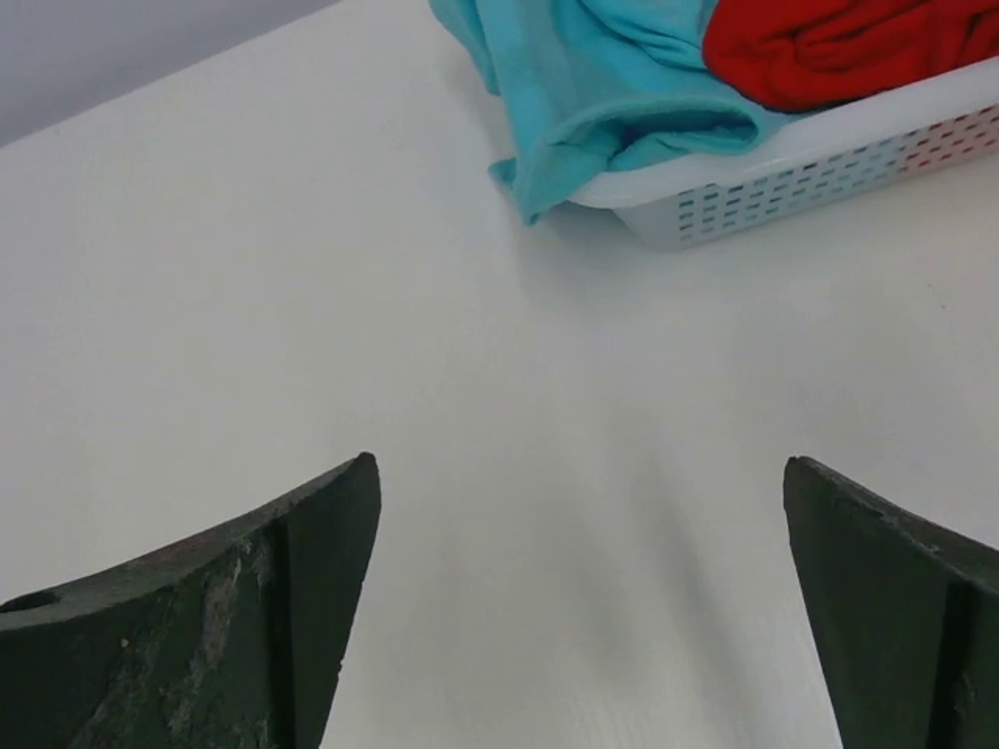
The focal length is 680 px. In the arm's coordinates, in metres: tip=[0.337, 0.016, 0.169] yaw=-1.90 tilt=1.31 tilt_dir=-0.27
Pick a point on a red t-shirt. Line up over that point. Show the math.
Red t-shirt: at (873, 41)
Spot straight below the gripper: (661, 576)
Gap right in the picture ≈ 0.104 m
Gap up in the picture ≈ 0.197 m
Picture right, in the arm's axes = (cos(yaw), sin(yaw)) = (cos(-1.90), sin(-1.90)) = (-0.323, -0.946)
Picture up, in the arm's axes = (-sin(yaw), cos(yaw)) = (0.946, -0.323)
Move = gap right × picture right + gap up × picture up = 0.104 × (-0.323, -0.946) + 0.197 × (0.946, -0.323) = (0.153, -0.162) m
New position = tip + move = (0.337, 0.016) + (0.153, -0.162) = (0.490, -0.146) m
Length of the move = √(0.153² + (-0.162)²) = 0.223 m
Lined up already (within 0.02 m)? 0.223 ≥ 0.02, so no
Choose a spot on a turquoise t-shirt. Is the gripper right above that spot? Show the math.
Turquoise t-shirt: at (590, 77)
Spot straight below the gripper: (661, 576)
Gap right in the picture ≈ -0.014 m
Gap up in the picture ≈ 0.200 m
Picture right, in the arm's axes = (cos(yaw), sin(yaw)) = (cos(-1.90), sin(-1.90)) = (-0.323, -0.946)
Picture up, in the arm's axes = (-sin(yaw), cos(yaw)) = (0.946, -0.323)
Move = gap right × picture right + gap up × picture up = -0.014 × (-0.323, -0.946) + 0.200 × (0.946, -0.323) = (0.194, -0.051) m
New position = tip + move = (0.337, 0.016) + (0.194, -0.051) = (0.531, -0.035) m
Length of the move = √(0.194² + (-0.051)²) = 0.201 m
Lined up (within 0.02 m)? 0.201 ≥ 0.02, so no
